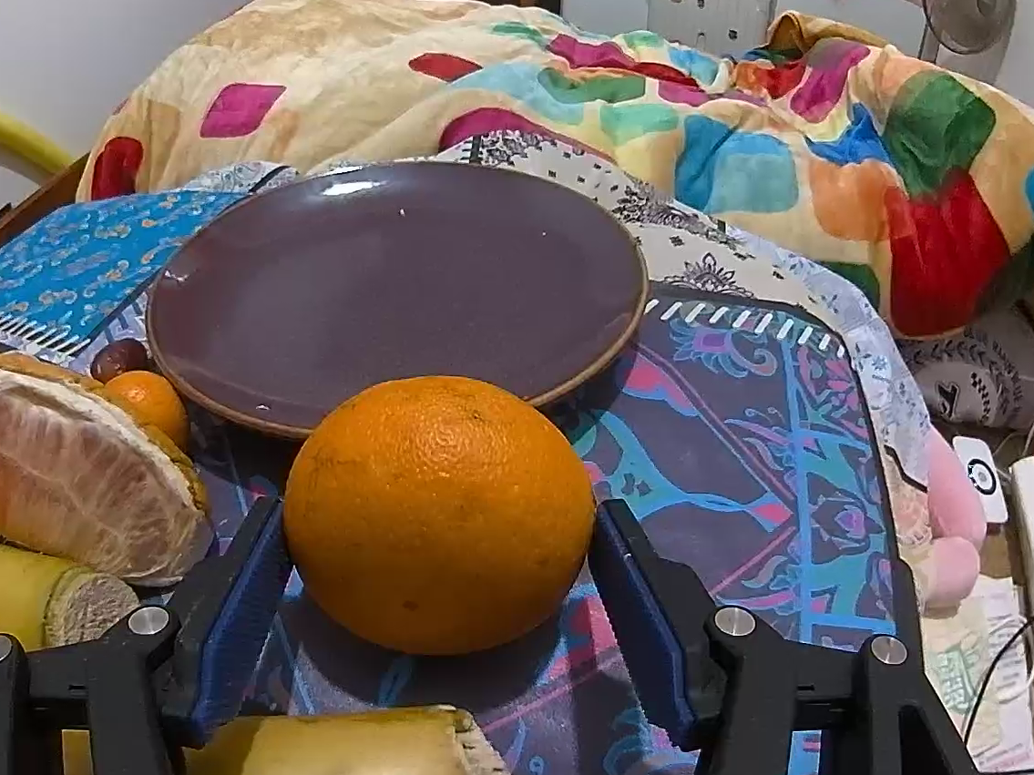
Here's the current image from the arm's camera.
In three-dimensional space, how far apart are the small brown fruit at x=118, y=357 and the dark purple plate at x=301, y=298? around 3.0 inches
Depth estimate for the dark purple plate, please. around 8.7 inches
